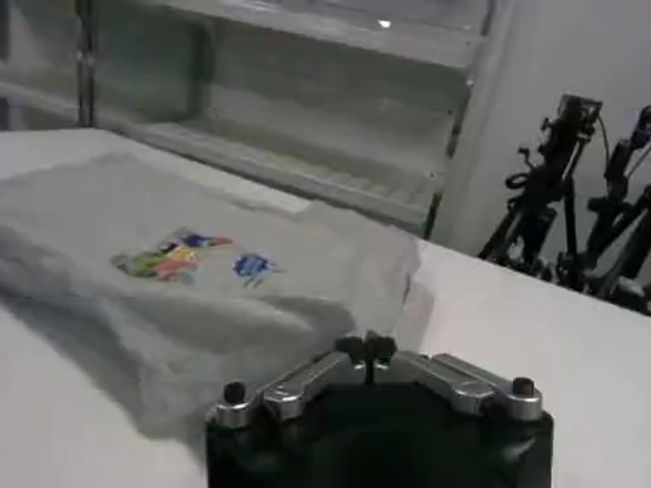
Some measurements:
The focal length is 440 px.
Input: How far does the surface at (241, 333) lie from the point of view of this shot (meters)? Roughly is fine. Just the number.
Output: 0.36
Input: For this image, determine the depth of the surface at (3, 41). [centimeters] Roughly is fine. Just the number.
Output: 190
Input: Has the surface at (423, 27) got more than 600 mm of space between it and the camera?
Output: yes
